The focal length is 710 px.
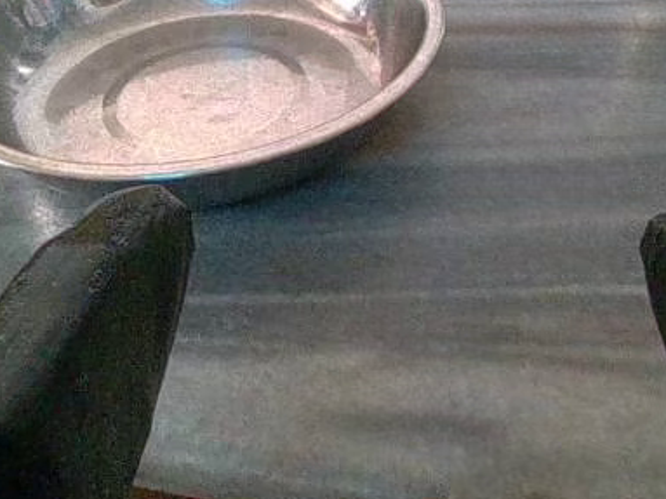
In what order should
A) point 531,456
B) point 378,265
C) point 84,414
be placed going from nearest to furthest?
point 84,414, point 531,456, point 378,265

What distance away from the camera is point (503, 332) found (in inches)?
6.91

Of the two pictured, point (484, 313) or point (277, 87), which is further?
point (277, 87)

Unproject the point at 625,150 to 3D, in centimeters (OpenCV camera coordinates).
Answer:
(9.2, -3.1, 21.9)

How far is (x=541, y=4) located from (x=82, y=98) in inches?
7.35

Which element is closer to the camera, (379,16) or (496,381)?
(496,381)

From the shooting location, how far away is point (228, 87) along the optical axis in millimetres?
241

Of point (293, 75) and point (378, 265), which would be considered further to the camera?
point (293, 75)

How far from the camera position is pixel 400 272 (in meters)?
0.190

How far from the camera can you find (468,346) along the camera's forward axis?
0.174 m

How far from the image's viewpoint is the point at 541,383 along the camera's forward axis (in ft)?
0.545

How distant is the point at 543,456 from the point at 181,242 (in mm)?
98

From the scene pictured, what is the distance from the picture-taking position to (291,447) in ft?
0.528

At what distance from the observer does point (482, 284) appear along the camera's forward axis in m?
0.186

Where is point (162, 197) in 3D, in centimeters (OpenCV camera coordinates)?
(-2.3, -0.7, 9.6)

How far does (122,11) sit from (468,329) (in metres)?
0.178

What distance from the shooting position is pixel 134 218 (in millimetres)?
87

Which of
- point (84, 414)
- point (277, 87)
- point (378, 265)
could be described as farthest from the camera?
point (277, 87)

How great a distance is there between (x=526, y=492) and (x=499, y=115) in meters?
0.128

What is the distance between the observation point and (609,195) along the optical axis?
205mm

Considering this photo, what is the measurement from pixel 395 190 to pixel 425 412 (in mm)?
73

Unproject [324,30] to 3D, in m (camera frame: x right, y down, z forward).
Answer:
(-0.003, -0.080, 0.251)

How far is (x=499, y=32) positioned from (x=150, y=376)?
22.7 centimetres
